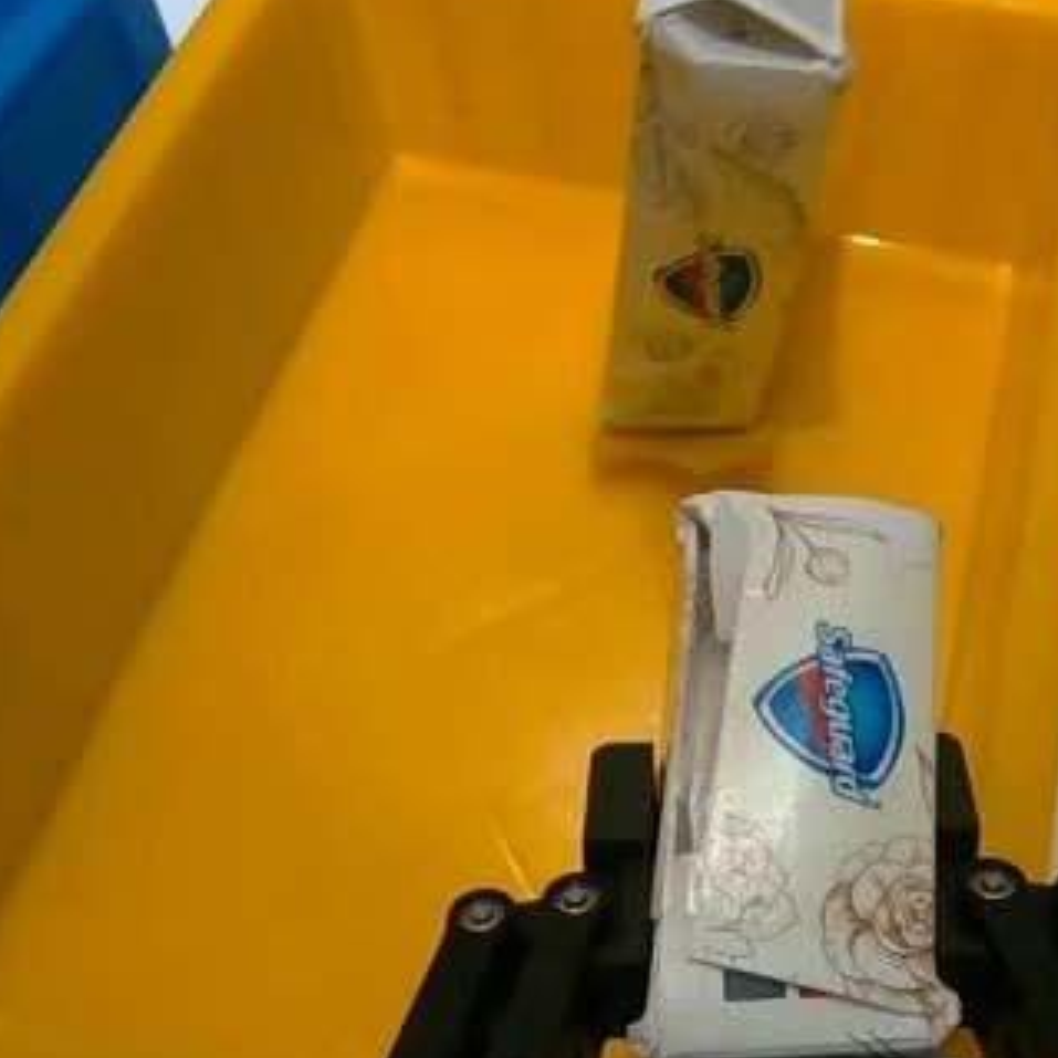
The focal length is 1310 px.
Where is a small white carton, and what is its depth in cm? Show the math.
Position in the image: (744, 61)
Edge pixels: (637, 109), (828, 127)
Apparent span = √((828 - 637)² + (127 - 109)²) = 192 px
True span ≈ 3.1 cm
Depth = focal length · true span / apparent span = 1310 · 3.1 / 192 = 21.2 cm
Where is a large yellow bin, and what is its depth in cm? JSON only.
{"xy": [223, 648], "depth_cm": 25.9}
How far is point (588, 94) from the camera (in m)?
0.293
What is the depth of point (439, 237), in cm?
31.0
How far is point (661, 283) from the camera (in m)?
0.239
